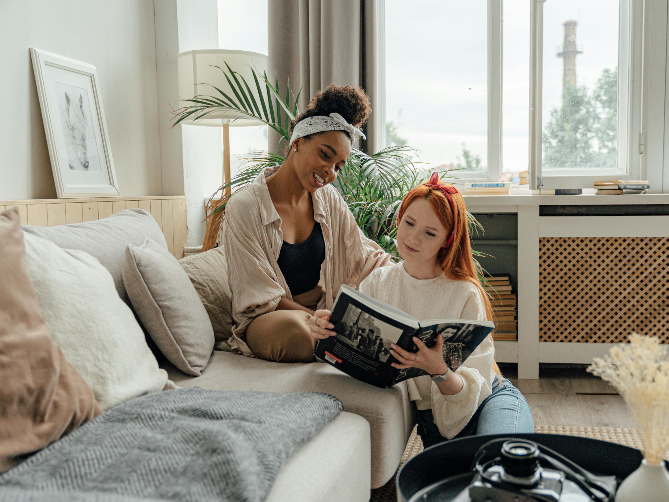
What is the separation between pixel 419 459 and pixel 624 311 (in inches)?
85.1

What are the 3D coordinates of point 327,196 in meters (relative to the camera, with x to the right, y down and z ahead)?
(-0.02, -0.18, 2.06)

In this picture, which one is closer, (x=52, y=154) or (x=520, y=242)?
(x=52, y=154)

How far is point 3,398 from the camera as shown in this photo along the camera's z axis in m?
0.99

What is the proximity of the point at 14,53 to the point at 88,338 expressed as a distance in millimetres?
1271

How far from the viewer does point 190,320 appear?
64.2 inches

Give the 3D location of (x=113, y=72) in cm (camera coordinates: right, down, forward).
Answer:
(-92, -75, 265)

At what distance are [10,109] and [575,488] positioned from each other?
6.53ft

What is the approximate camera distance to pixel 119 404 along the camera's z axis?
4.12ft

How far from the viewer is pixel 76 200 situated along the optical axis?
2.23m

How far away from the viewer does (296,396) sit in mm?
1327

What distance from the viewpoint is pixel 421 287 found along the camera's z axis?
1.65m

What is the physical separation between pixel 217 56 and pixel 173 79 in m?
0.39

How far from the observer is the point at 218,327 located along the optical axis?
1888 mm

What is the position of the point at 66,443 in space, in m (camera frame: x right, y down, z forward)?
(-0.45, 0.32, 1.05)

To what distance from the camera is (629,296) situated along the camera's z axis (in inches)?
110

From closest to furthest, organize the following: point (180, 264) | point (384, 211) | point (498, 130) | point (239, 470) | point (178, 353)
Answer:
point (239, 470) → point (178, 353) → point (180, 264) → point (384, 211) → point (498, 130)

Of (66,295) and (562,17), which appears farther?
(562,17)

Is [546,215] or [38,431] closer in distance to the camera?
[38,431]

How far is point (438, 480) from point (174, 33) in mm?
2523

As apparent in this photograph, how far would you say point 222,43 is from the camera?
11.9ft

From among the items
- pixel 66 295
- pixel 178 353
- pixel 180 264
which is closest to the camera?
pixel 66 295

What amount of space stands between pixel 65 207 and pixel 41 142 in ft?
0.82
